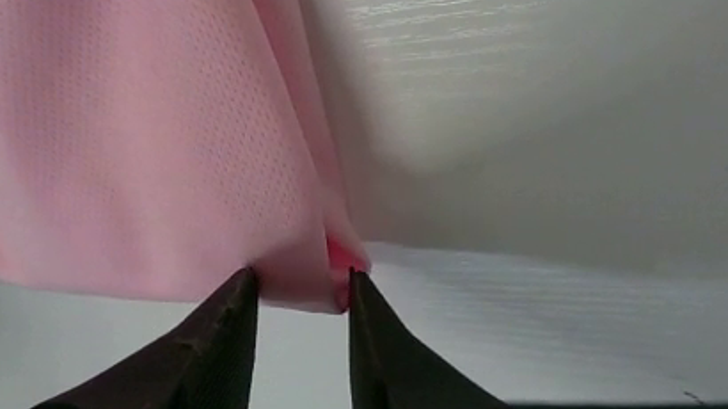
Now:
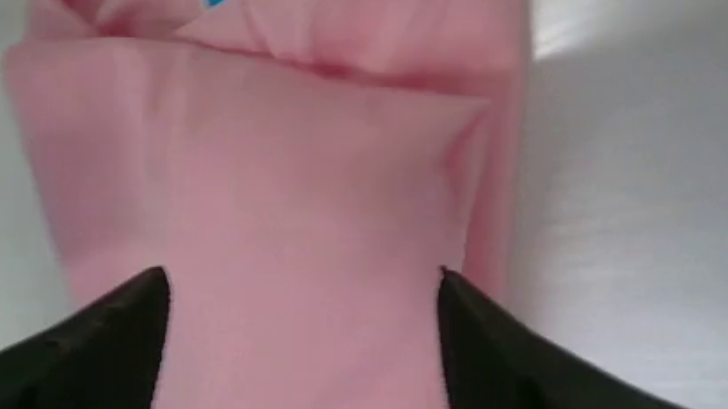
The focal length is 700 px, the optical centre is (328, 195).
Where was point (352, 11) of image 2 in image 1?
out of view
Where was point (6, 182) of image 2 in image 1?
out of view
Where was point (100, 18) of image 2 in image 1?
out of view
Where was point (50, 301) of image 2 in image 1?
out of view
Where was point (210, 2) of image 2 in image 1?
out of view
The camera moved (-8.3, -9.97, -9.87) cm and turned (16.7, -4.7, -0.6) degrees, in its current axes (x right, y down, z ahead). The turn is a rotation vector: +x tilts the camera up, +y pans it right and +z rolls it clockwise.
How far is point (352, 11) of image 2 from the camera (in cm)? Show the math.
In image 1: out of view, so can't triangulate
Depth by eye ≈ 22.7 cm
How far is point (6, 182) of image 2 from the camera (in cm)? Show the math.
In image 1: out of view, so can't triangulate
Depth by eye ≈ 37.2 cm
